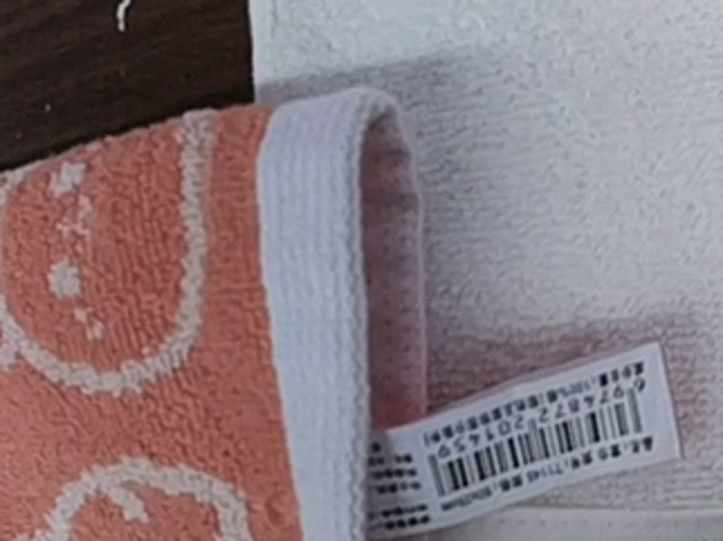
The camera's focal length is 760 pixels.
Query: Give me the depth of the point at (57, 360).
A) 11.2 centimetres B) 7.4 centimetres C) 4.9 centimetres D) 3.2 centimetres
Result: A
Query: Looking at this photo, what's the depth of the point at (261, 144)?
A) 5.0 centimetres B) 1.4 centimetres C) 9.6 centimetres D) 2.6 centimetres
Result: C
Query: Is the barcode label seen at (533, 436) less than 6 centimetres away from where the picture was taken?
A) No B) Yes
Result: A
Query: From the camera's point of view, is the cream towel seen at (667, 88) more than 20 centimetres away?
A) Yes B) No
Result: B
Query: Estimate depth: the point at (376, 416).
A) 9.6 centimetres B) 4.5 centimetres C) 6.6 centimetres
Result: A
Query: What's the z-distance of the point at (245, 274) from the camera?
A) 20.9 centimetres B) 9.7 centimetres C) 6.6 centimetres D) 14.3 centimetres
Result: B
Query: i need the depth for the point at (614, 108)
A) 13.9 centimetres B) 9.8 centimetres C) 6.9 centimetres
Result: B
